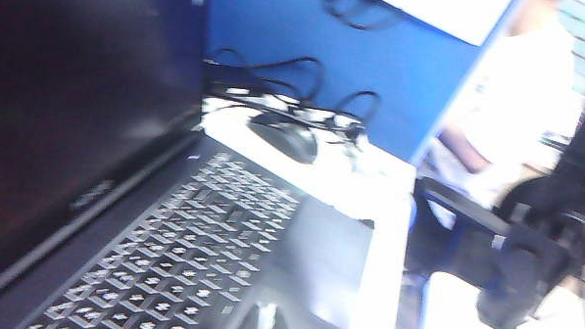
Exercise: find the lateral displacement from the fingertips to the lid @ (76, 72). [meters] Use signs: + is right.
-0.152
How far do the arm's fingertips sit from the keyboard @ (165, 259) (meters)?
0.281
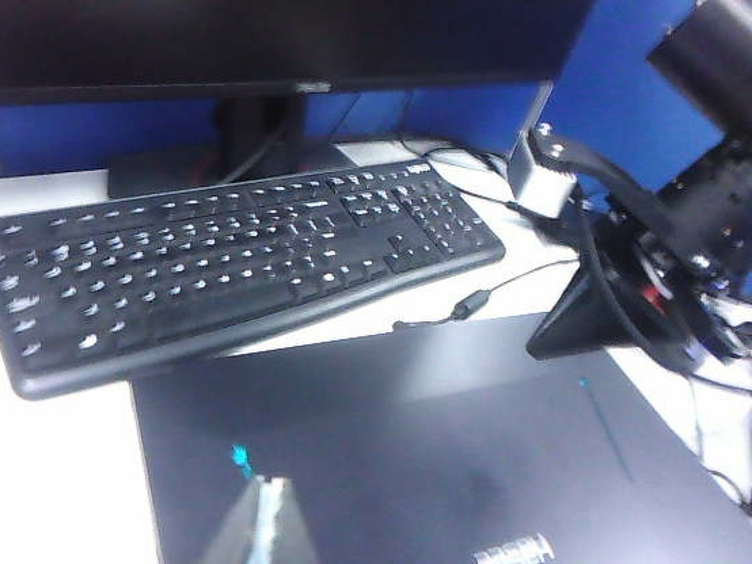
Exercise: find the lateral displacement from the fingertips to the separate black keyboard @ (224, 259). [meters] Use signs: + is right.
-0.073
How far do the arm's fingertips sit from the lid @ (426, 456) (meters)?
0.302
